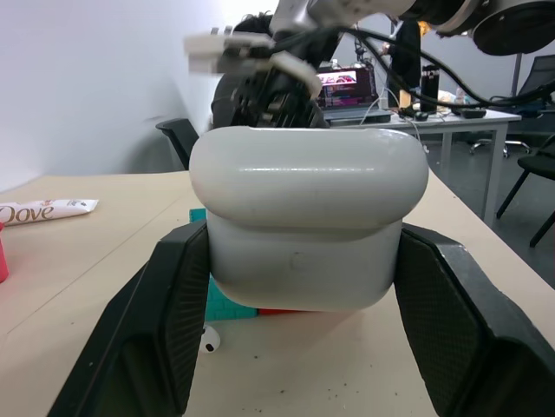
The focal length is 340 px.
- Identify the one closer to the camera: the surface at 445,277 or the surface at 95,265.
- The closer one is the surface at 445,277.
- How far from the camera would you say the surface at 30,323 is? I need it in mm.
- Approximately 344 mm.
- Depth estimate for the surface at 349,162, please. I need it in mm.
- That's 74 mm.
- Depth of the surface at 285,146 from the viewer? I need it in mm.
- That's 78 mm.
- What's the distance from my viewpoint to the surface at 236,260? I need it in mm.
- Around 86 mm.
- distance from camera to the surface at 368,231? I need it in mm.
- Roughly 81 mm.
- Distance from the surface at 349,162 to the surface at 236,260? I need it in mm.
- I'd say 37 mm.
